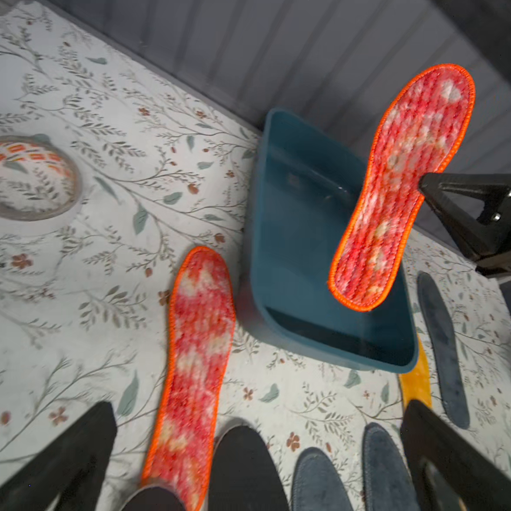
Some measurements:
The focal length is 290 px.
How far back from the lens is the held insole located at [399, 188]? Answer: 26.4 centimeters
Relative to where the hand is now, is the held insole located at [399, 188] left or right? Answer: Right
